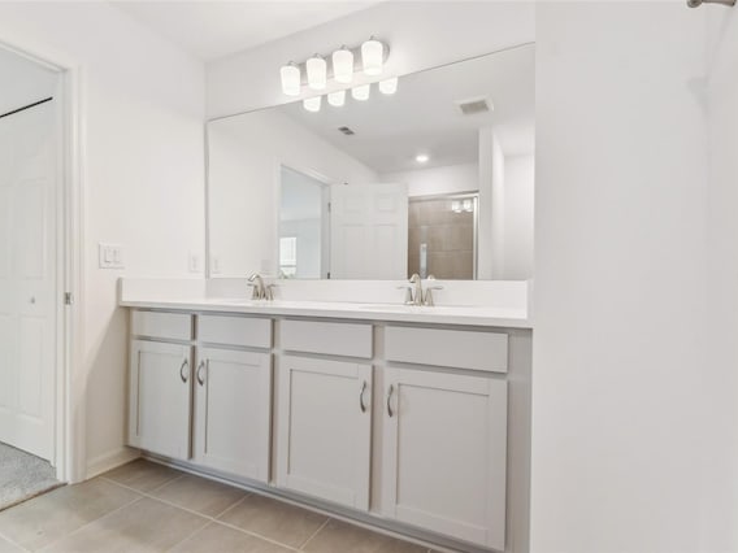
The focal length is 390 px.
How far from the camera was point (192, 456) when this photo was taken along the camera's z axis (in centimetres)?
182

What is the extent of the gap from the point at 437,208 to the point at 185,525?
5.61 feet

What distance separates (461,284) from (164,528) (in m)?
1.57

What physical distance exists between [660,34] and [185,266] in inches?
92.3

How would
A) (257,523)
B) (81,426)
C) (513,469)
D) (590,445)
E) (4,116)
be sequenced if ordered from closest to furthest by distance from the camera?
(590,445)
(513,469)
(257,523)
(81,426)
(4,116)

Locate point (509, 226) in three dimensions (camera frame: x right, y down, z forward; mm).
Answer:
(634, -225, 1776)

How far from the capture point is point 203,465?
5.91 ft

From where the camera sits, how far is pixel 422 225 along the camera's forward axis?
6.41ft

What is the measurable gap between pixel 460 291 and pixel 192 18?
198cm

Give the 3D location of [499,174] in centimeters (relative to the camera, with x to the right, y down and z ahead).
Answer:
(59, -46, 179)

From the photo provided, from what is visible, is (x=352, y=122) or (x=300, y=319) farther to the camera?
(x=352, y=122)

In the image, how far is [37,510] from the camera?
160 cm

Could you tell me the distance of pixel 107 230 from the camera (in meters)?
1.96

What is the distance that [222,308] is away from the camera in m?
1.73

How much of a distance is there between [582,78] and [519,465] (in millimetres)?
1081

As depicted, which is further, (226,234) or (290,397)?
(226,234)

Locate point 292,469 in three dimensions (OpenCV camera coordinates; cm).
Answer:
(-30, 77, 157)

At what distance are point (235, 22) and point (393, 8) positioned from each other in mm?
844

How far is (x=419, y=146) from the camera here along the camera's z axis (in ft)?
6.47

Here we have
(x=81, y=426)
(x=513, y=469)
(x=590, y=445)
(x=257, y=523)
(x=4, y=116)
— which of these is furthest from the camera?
(x=4, y=116)

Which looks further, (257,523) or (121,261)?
(121,261)

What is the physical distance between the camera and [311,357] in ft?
5.11

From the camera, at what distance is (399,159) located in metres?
2.01
